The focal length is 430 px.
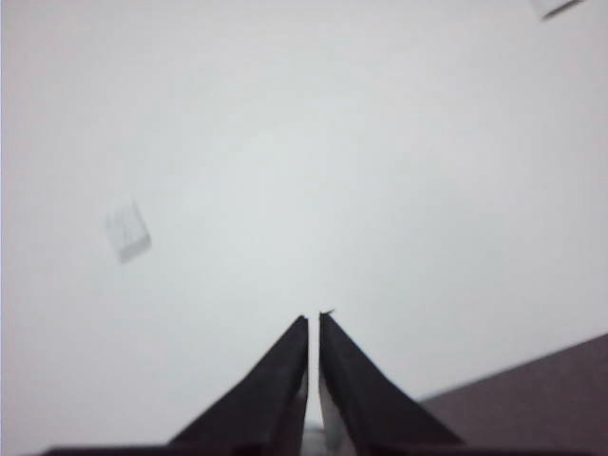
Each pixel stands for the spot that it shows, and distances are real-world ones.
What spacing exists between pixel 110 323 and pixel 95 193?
0.25 meters

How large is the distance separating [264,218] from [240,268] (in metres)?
0.10

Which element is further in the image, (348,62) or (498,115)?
(348,62)

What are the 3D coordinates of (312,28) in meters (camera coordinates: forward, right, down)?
(0.753, 0.001, -0.347)

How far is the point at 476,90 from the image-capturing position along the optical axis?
2.274 feet

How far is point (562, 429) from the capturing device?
1.652 feet

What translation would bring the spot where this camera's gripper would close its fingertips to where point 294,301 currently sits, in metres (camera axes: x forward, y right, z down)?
(0.642, -0.030, 0.105)

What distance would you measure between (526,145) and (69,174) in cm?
83.1

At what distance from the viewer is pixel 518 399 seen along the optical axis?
60.7 cm

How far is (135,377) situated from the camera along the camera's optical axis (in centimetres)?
81.9

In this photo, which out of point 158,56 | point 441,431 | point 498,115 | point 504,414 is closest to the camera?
point 441,431

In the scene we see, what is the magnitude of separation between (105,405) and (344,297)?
508 millimetres

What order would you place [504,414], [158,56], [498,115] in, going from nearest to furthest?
[504,414], [498,115], [158,56]

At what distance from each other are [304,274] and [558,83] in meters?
0.51

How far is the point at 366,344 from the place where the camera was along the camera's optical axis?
2.462ft

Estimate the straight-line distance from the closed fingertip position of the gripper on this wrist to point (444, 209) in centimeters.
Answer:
62.8

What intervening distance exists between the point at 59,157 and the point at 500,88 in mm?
819

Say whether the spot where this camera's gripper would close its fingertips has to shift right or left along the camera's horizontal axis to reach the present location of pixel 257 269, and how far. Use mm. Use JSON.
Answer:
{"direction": "left", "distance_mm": 99}

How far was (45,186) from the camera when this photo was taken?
855mm

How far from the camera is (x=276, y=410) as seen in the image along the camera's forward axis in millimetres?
76

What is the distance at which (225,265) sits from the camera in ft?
2.60

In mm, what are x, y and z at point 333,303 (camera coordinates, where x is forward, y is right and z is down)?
(752, 40, 136)

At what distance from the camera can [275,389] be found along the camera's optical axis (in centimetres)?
8.2

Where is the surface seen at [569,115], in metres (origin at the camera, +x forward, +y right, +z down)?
(0.660, 0.396, -0.171)

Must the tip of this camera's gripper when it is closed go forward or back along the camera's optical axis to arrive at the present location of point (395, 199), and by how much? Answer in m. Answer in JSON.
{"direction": "forward", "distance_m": 0.603}

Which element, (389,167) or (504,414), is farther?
(389,167)

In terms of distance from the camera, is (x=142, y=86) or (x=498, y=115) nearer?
(x=498, y=115)
